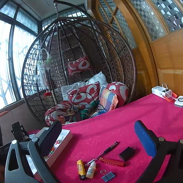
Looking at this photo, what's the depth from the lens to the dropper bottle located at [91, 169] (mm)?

172

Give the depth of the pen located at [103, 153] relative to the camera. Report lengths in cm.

23.3

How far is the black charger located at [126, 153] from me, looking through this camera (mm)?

186

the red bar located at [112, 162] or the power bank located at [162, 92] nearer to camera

red bar

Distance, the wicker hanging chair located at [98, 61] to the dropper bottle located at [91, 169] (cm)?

104.8

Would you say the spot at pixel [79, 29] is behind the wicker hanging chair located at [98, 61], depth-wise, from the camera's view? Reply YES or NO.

NO

